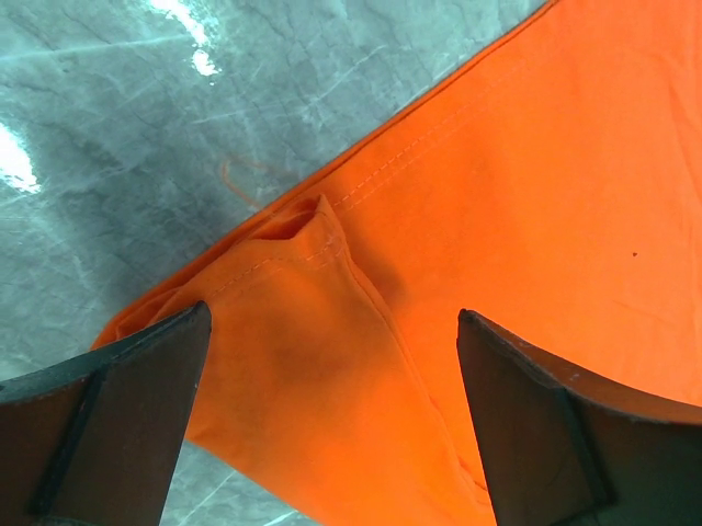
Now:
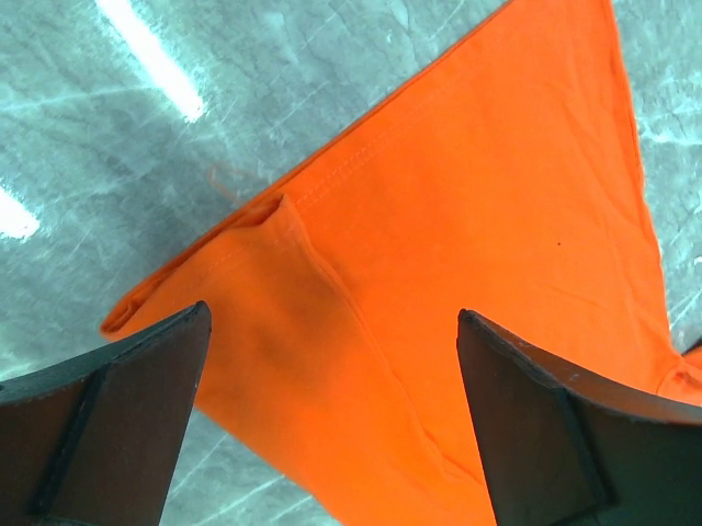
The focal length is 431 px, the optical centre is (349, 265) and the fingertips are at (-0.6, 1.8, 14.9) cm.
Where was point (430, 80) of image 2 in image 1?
[515, 48]
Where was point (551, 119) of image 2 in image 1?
[651, 103]
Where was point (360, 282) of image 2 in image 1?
[403, 300]
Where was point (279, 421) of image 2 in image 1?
[297, 456]
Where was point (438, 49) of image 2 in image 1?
[529, 6]
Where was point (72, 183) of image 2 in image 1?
[36, 176]
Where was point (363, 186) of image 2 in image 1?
[418, 185]
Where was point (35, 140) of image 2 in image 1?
out of view
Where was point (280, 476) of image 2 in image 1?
[294, 510]
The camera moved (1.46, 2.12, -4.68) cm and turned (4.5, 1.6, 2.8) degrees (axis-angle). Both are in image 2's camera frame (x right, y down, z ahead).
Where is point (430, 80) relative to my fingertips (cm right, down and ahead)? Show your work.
In image 1: (515, 48)
Lens distortion: small
With the camera's turn undone = (515, 48) rotated by (-4.5, -1.6, -2.8) degrees = (486, 84)
Shift in x = 486 - 430 = 56 px
Pixels from centre = 486 - 349 = 137 px
Depth = (focal length * move right - pixels from centre * move ahead) / shift = (431 * 1.46 - 137 * (-4.68)) / 56 = (629.26 - (-641.16)) / 56 = 1270.42 / 56 = 22.7 cm
Right of the camera ~ 4.3 cm
Down from the camera ~ -9.9 cm
From the fingertips = (right, down, depth) - fingertips = (4.3, -9.9, 22.7) - (-0.6, 1.8, 14.9) = (4.9, -11.7, 7.8) cm
If I closed now, would that point be between the fingertips? no
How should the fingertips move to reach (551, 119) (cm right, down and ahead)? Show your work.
In image 1: (651, 103)
Lens distortion: small
With the camera's turn undone = (651, 103) rotated by (-4.5, -1.6, -2.8) degrees = (619, 130)
Shift in x = 619 - 551 = 68 px
Pixels from centre = 619 - 349 = 270 px
Depth = (focal length * move right - pixels from centre * move ahead) / shift = (431 * 1.46 - 270 * (-4.68)) / 68 = (629.26 - (-1263.6)) / 68 = 1892.86 / 68 = 27.8 cm
Right of the camera ~ 13.2 cm
Down from the camera ~ -9.5 cm
From the fingertips = (right, down, depth) - fingertips = (13.2, -9.5, 27.8) - (-0.6, 1.8, 14.9) = (13.8, -11.3, 12.9) cm
If I closed now, would that point be between the fingertips? no
